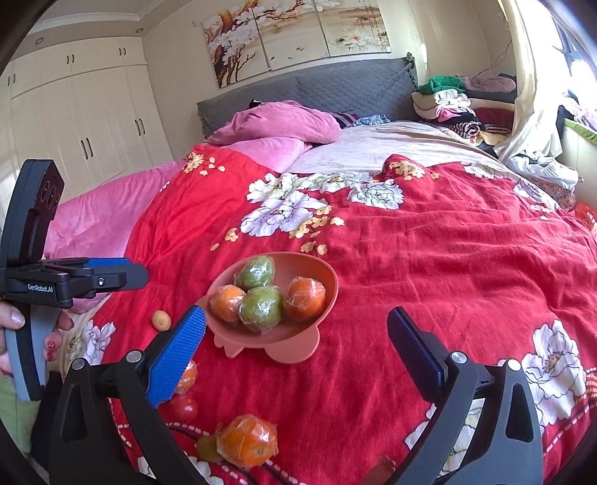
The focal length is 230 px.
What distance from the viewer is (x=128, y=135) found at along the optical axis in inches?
72.30

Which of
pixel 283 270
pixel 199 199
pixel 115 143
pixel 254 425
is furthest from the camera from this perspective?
pixel 115 143

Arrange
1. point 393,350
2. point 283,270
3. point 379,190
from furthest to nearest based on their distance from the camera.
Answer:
point 379,190 > point 283,270 > point 393,350

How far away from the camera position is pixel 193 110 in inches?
83.07

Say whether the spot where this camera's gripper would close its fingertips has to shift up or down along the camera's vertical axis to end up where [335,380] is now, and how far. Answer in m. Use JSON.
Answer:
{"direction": "down", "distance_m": 0.064}

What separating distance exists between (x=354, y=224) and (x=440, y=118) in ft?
4.851

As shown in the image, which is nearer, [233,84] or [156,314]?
[156,314]

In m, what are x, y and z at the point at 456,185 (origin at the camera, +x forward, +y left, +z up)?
(0.352, -0.310, 0.115)

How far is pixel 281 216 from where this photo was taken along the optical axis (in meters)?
0.399

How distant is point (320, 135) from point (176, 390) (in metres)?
1.066

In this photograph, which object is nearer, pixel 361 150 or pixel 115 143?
pixel 361 150

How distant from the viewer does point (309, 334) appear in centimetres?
18.2

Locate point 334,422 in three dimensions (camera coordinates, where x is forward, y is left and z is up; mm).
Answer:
(122, -27, -122)

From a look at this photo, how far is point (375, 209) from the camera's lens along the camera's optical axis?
0.342 m

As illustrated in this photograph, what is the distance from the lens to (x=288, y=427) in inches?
5.05

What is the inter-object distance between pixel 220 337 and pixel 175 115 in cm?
293.9

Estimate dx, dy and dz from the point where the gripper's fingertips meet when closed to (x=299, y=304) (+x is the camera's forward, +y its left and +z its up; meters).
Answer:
(0.074, -0.003, -0.017)

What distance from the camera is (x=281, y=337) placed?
0.671 feet

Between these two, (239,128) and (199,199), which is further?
(239,128)

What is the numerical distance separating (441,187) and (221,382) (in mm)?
458

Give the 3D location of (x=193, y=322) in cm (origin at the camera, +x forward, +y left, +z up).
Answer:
(9.6, 4.8, -3.6)

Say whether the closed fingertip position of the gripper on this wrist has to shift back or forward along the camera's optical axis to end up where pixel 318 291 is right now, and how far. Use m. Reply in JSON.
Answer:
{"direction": "forward", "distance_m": 0.080}

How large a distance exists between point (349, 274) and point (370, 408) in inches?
5.97

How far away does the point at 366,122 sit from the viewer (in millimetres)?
1546

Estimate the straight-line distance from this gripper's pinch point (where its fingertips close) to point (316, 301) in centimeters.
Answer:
8.0

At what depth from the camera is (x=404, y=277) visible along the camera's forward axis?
0.220 m

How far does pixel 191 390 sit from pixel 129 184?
1.645 ft
